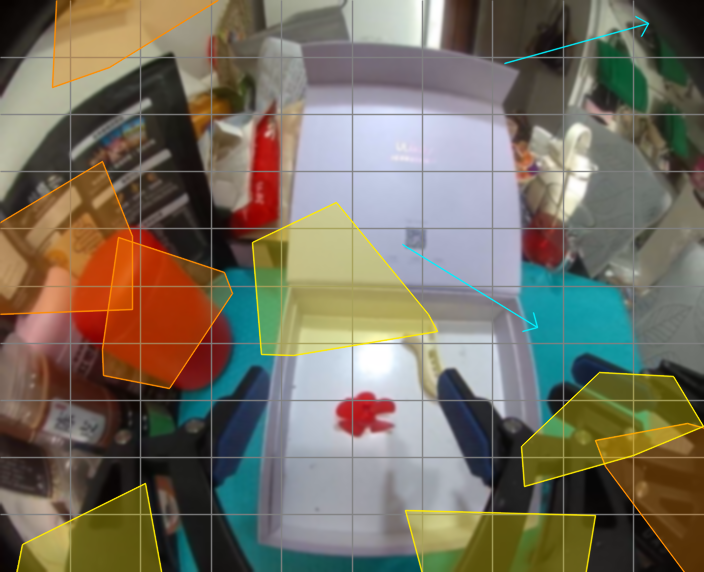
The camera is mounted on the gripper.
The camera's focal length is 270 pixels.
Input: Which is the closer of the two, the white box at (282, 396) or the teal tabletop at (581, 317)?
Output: The white box
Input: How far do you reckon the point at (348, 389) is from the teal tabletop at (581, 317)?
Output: 325 mm
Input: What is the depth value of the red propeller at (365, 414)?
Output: 206 mm
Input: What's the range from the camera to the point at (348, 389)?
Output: 243 mm
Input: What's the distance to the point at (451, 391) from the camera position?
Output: 99 mm
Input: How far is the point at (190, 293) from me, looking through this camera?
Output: 199 mm
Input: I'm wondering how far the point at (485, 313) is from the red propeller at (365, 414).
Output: 161 mm
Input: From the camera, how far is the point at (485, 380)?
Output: 243 mm
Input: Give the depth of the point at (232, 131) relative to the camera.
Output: 242 mm
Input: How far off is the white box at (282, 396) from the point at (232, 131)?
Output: 285 mm
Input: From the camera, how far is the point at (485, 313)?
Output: 260 mm
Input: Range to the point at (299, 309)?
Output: 263 mm
